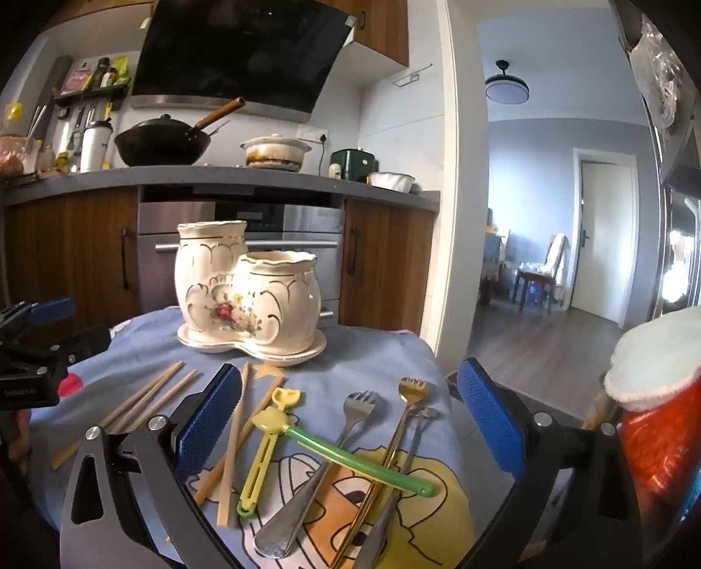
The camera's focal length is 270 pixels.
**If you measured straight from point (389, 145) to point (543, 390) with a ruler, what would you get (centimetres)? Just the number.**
147.5

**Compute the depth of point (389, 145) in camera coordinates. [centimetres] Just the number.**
122.0

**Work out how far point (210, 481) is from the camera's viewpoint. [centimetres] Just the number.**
12.1

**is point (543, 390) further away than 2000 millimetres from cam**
No

